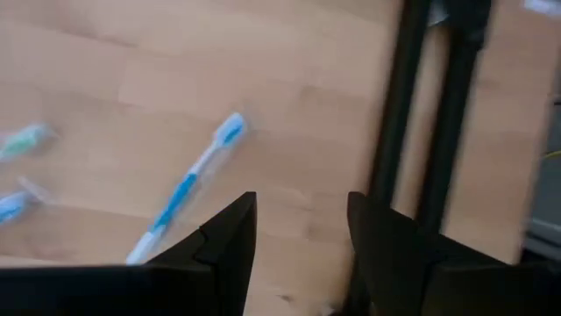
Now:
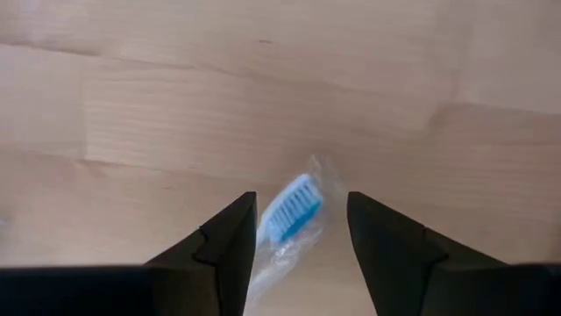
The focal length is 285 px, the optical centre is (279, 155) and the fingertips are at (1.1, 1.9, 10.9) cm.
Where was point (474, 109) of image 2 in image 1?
[320, 89]
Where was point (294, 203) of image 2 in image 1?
[230, 126]
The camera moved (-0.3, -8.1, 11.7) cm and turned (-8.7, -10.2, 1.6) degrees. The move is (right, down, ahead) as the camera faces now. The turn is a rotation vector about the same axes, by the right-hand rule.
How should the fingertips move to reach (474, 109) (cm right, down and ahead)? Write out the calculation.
Match in image 1: (320, 89)
Lens distortion: small
With the camera's turn undone = (320, 89) rotated by (8.7, 10.2, -1.6) degrees = (375, 35)
Parallax in x = 375 - 474 = -99 px
Pixels from centre = 375 - 279 = 96 px
Depth = (focal length * move right - pixels from centre * move ahead) / parallax = (285 * (-0.3) - 96 * 11.7) / (-99) = (-85.5 - 1123.2) / (-99) = -1208.7 / (-99) = 12.2 cm
Right of the camera ~ 8.5 cm
Down from the camera ~ -2.0 cm
From the fingertips = (right, down, depth) - fingertips = (8.5, -2.0, 12.2) - (1.1, 1.9, 10.9) = (7.4, -3.9, 1.3) cm
Between the fingers? no
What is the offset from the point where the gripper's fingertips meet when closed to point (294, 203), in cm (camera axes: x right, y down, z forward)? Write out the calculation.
Match in image 1: (230, 126)
Lens distortion: small
With the camera's turn undone = (230, 126) rotated by (8.7, 10.2, -1.6) degrees = (279, 83)
Parallax in y = 83 - 203 = -120 px
Pixels from centre = 83 - 155 = -72 px
Depth = (focal length * move down - pixels from centre * move ahead) / parallax = (285 * (-8.1) - (-72) * 11.7) / (-120) = (-2308.5 - (-842.4)) / (-120) = -1466.1 / (-120) = 12.2 cm
Right of the camera = (x - centre x) * depth / focal length = (294 - 279) * 12.2 / 285 = 0.6 cm
Down from the camera = (y - centre y) * depth / focal length = (203 - 155) * 12.2 / 285 = 2.1 cm
From the fingertips = (right, down, depth) - fingertips = (0.6, 2.1, 12.2) - (1.1, 1.9, 10.9) = (-0.5, 0.2, 1.3) cm
Between the fingers? maybe
